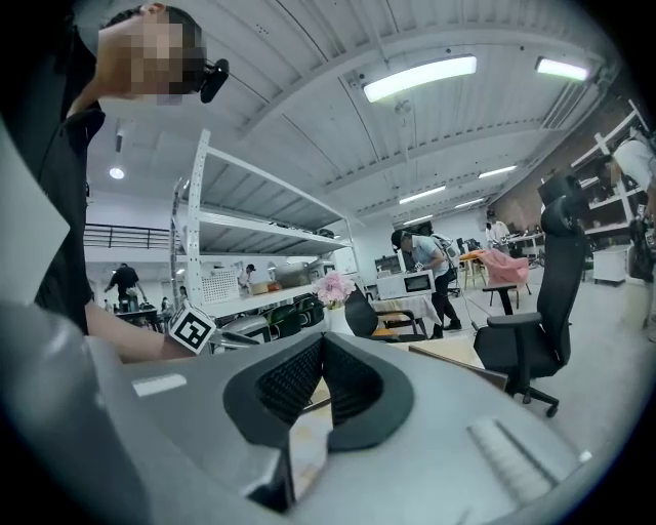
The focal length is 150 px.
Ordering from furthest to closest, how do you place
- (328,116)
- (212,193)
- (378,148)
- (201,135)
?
(378,148) > (328,116) > (212,193) > (201,135)

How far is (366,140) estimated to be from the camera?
2.010m

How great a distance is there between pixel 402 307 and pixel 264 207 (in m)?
1.787

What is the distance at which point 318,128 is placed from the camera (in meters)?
1.684

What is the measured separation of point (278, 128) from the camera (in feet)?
5.102

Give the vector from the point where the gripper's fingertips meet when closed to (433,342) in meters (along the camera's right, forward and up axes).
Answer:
(0.385, 0.327, -0.246)

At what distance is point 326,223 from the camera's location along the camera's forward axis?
230.6 cm

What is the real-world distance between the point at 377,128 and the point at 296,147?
3.915 feet

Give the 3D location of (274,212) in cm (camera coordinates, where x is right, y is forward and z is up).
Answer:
(-55.2, 163.7, 48.9)

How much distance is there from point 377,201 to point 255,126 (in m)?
3.826

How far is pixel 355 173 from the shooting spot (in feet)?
9.025

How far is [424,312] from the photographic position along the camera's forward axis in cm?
141.9

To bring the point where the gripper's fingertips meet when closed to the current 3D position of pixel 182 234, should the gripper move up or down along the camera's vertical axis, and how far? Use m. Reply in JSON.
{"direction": "up", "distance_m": 0.176}

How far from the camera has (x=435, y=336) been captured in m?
1.563

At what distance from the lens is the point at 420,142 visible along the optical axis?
6.709 ft

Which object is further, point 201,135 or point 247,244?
point 247,244

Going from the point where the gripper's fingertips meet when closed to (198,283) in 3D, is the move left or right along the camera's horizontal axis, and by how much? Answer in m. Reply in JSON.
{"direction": "left", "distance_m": 0.500}

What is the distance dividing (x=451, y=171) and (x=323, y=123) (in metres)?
3.532

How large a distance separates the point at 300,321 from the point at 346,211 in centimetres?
382.7

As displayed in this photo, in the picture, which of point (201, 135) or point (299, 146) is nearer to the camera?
point (201, 135)

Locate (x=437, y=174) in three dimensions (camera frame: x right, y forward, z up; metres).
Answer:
(2.827, 3.110, 2.058)

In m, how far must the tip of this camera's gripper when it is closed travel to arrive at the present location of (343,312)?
0.404

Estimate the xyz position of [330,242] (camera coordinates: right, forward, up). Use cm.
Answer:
(6.7, 162.2, 15.3)

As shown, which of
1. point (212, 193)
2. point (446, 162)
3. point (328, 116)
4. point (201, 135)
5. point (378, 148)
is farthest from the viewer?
point (446, 162)

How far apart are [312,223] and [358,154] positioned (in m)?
1.442

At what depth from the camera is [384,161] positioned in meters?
2.464

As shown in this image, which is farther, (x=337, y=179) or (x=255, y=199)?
(x=337, y=179)
